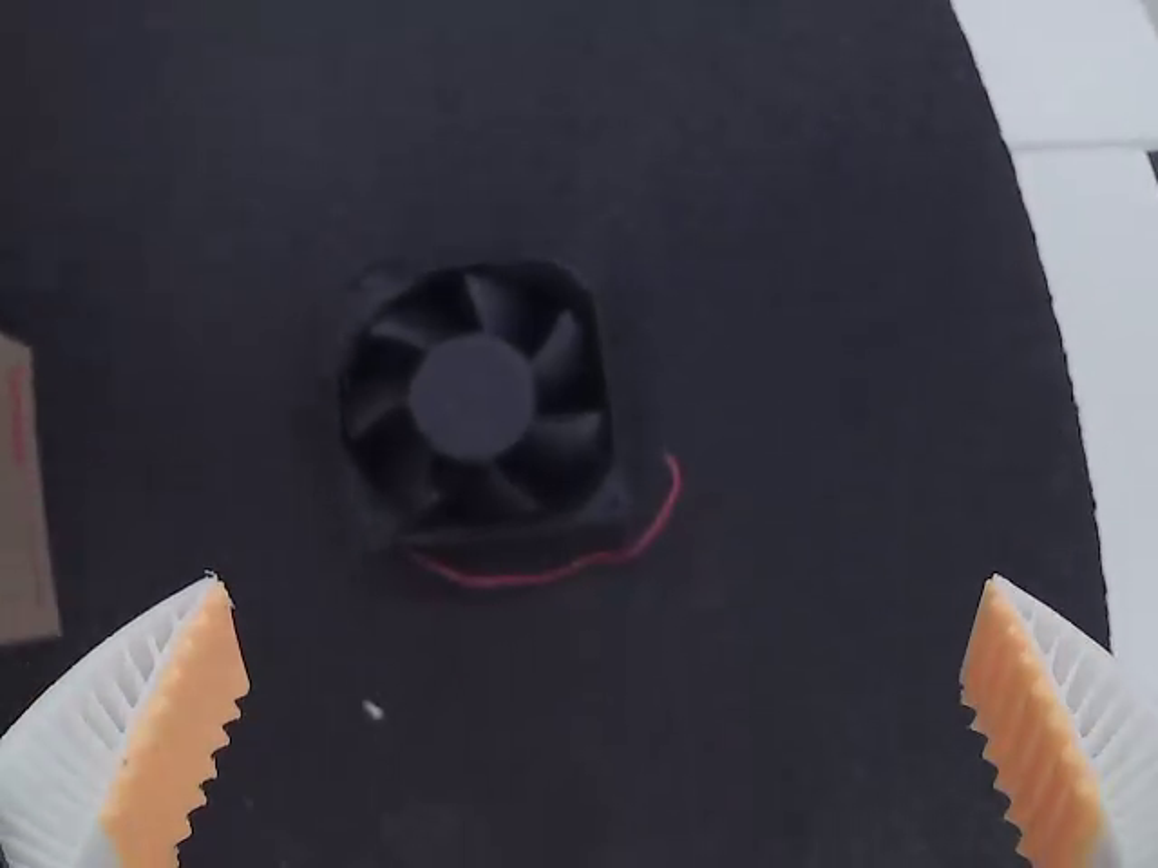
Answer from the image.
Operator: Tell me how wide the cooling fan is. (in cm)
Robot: 9
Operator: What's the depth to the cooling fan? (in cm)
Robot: 33
